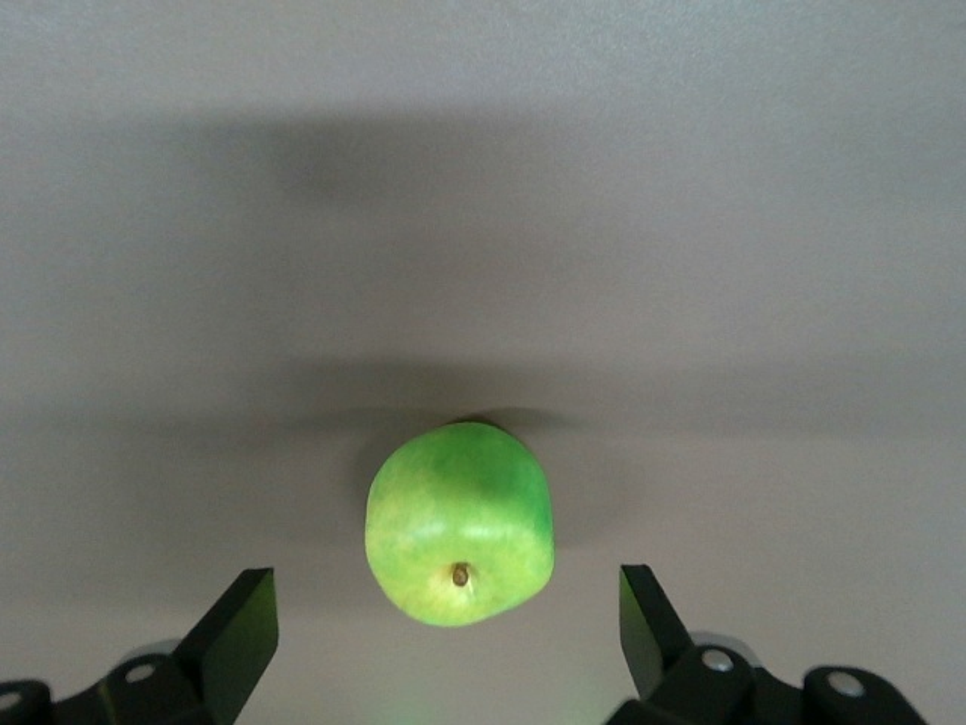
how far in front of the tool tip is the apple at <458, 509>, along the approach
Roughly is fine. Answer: It's 53 mm.
